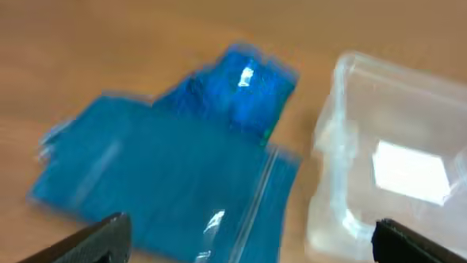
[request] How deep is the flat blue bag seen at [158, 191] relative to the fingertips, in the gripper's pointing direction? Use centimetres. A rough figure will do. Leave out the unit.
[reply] 17
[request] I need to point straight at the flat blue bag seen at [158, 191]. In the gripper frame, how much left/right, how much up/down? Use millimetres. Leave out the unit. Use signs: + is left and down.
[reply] [+114, +119]
